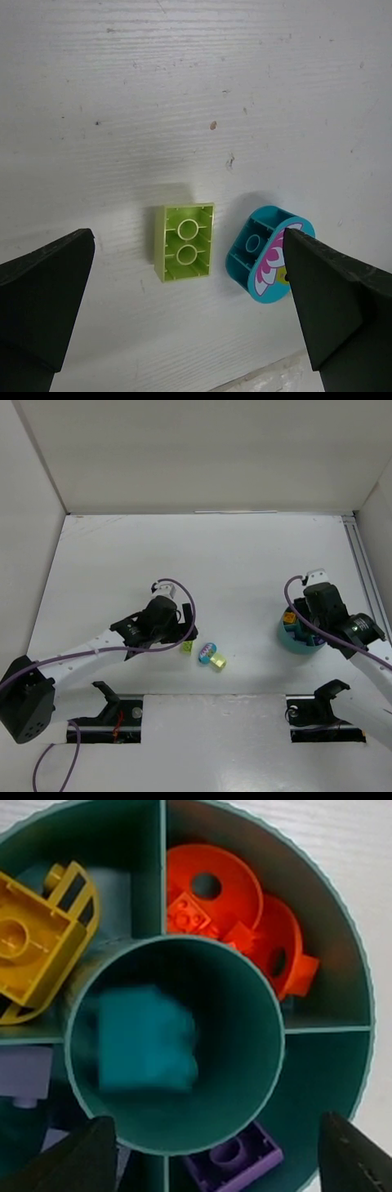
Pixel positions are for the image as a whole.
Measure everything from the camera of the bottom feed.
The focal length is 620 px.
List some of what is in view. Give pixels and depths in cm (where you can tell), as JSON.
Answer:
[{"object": "bowl", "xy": [335, 904], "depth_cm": 20.8}, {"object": "teal brick", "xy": [141, 1043]}]

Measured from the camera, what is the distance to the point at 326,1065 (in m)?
0.234

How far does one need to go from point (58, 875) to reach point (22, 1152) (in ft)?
0.343

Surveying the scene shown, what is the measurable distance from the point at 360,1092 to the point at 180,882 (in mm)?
105

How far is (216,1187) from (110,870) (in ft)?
0.439

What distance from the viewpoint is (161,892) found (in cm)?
19.1

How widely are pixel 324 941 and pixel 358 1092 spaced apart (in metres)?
0.057

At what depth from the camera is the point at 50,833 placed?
7.96 inches

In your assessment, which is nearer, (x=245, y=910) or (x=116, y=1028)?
(x=116, y=1028)

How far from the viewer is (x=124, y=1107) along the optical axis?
0.629ft

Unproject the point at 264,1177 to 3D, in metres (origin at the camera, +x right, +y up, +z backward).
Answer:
(0.025, -0.068, -0.223)

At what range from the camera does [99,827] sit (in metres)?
0.214

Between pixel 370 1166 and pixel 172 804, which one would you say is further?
pixel 172 804

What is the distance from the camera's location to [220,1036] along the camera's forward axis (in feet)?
0.755

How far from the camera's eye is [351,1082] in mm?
217

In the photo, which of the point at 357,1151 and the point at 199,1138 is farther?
the point at 199,1138

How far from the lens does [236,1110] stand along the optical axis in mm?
185

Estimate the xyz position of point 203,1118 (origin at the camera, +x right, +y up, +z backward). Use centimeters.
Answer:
(0.3, -3.8, -19.0)
